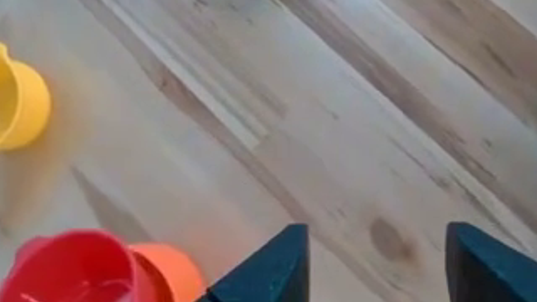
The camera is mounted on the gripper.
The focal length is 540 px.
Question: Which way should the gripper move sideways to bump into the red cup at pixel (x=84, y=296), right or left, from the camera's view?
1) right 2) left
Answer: 2

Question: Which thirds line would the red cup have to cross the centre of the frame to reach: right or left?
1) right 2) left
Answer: 1

